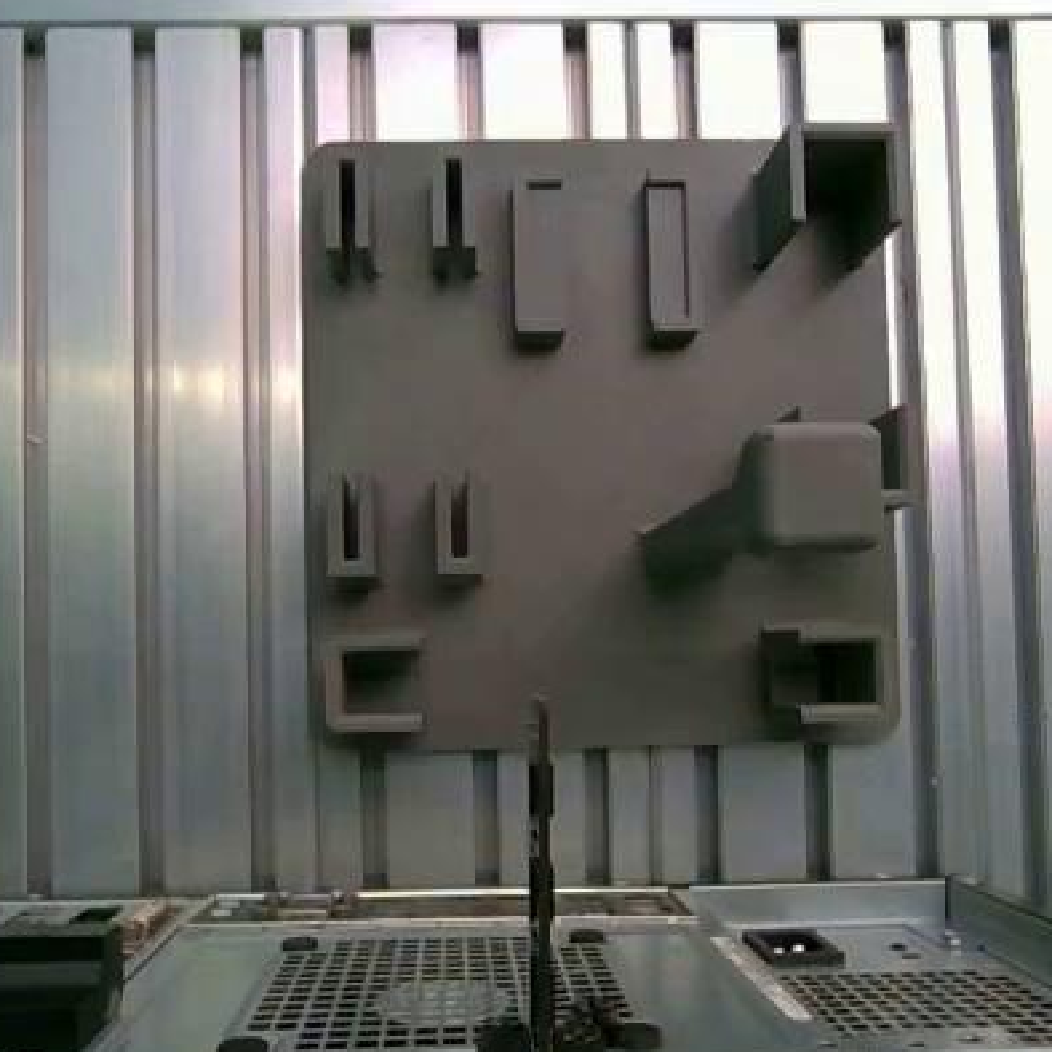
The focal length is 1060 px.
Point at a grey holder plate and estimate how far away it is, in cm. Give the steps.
Location: (572, 343)
Edges: (596, 141), (617, 747)
Apparent span = √((617 − 596)² + (747 − 141)²) = 606 px
Actual span ≈ 21.5 cm
Distance = focal length × actual span / apparent span = 1060 × 21.5 / 606 = 37.6 cm
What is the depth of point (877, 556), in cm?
37.4
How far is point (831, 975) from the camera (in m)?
0.308
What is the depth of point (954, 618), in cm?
37.9
